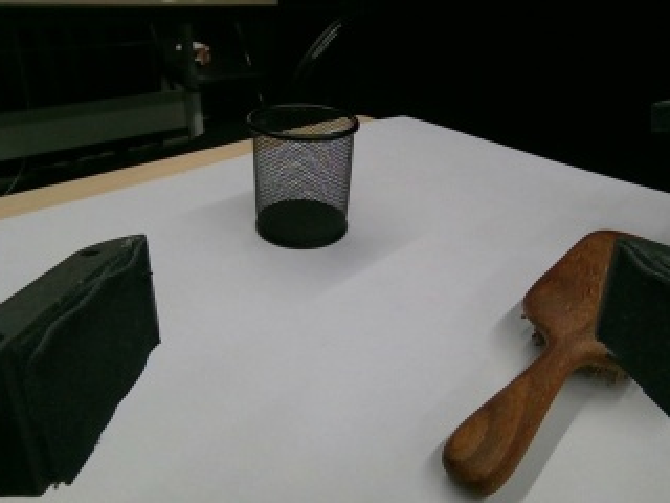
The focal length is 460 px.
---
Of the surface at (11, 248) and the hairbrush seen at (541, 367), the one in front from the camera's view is the hairbrush seen at (541, 367).
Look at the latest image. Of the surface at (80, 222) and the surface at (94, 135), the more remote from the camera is the surface at (94, 135).
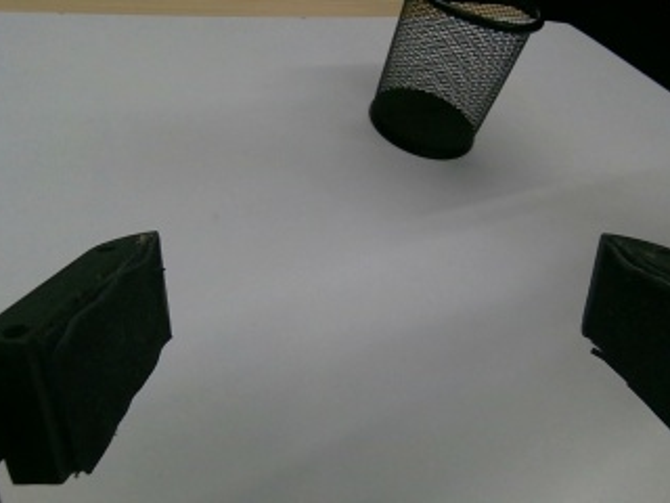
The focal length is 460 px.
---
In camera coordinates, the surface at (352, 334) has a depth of 217 mm.
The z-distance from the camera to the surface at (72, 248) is 215 mm.
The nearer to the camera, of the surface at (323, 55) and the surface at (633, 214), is the surface at (633, 214).
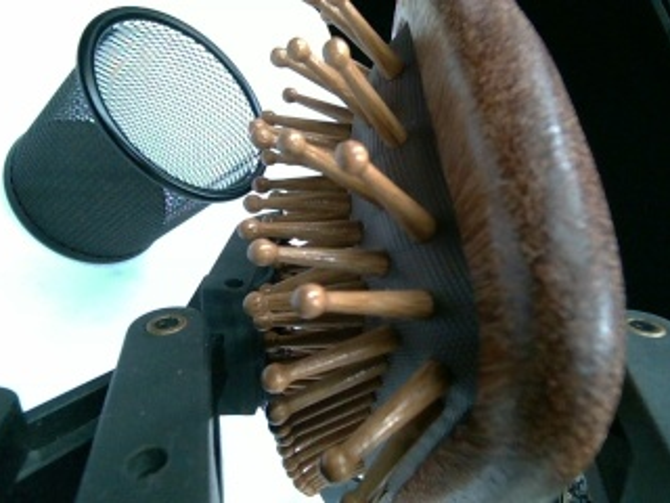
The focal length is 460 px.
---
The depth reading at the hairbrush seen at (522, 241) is 51 mm.
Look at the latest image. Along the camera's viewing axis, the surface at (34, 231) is 223 mm out.
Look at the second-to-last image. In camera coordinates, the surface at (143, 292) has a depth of 84 mm.
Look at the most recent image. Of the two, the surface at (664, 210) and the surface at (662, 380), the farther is the surface at (664, 210).
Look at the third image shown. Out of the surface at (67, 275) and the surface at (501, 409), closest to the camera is the surface at (501, 409).
